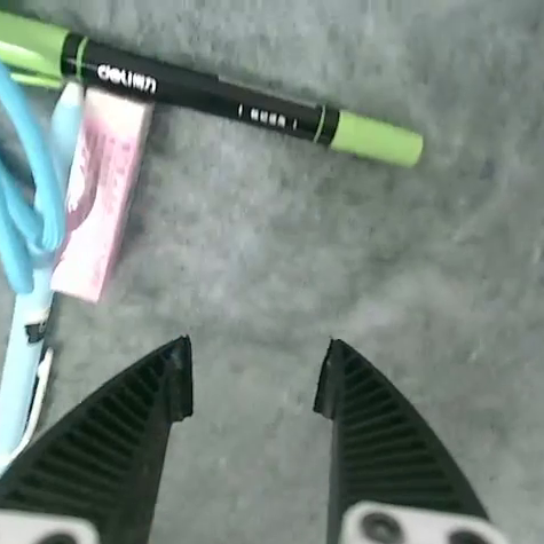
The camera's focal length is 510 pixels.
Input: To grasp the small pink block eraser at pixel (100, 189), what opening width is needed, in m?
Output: Roughly 0.019m.
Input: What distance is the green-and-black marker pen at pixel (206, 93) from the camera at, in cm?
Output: Its depth is about 15.4cm.
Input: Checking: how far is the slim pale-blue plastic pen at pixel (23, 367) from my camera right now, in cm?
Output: 19.1cm from the camera.
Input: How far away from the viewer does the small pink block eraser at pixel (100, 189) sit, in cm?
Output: About 16.2cm.
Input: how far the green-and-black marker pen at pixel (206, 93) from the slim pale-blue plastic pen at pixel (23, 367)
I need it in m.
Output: Around 0.118m.
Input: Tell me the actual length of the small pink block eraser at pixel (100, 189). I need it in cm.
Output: 6.6cm, roughly.
